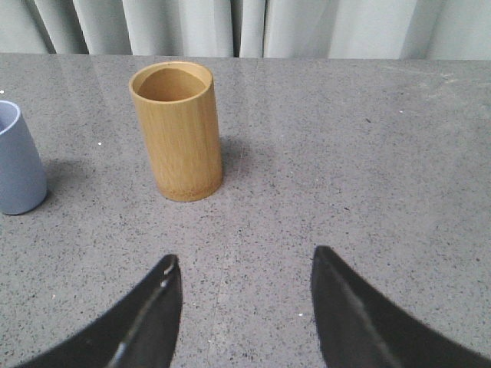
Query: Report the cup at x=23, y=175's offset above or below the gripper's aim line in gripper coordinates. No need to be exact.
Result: down 6 centimetres
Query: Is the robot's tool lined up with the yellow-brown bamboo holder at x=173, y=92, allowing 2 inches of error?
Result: no
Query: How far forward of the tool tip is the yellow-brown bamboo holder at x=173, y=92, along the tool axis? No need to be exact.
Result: about 31 centimetres
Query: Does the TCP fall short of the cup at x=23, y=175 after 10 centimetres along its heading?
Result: yes
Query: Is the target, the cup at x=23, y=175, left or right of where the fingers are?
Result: left
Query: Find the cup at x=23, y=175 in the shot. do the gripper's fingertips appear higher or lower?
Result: lower
